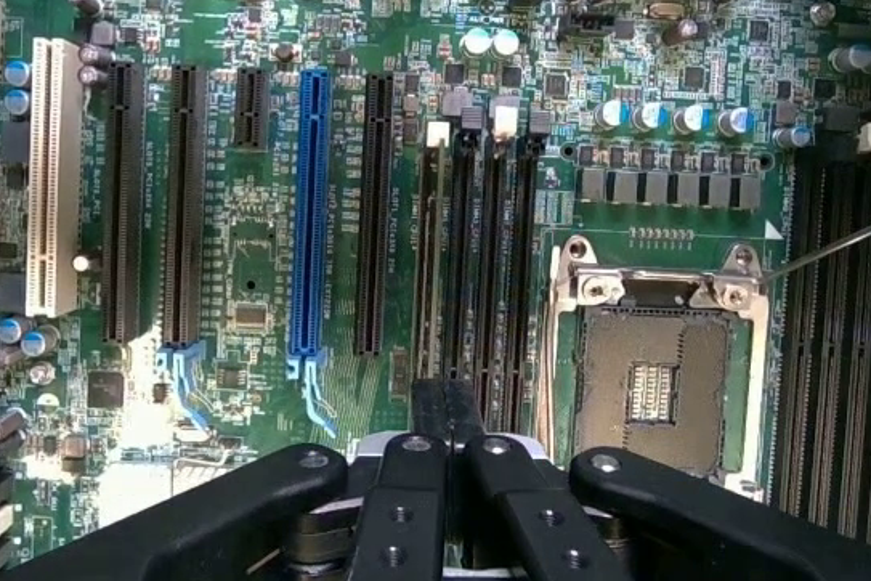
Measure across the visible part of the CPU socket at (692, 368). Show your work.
Actual span ≈ 6.4 cm
Edge pixels: (576, 362), (764, 372)
Span in the image = √((764 − 576)² + (372 − 362)²) = 188 px
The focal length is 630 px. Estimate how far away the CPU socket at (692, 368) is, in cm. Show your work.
Distance from the camera = focal length × actual span ÷ span in the image = 630 × 6.4 ÷ 188 = 21.4 cm
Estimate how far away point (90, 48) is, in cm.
19.3
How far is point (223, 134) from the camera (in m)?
0.205
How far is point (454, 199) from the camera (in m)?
0.203
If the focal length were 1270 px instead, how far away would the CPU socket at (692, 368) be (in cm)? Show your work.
Distance from the camera = focal length × actual span ÷ span in the image = 1270 × 6.4 ÷ 188 = 43.2 cm
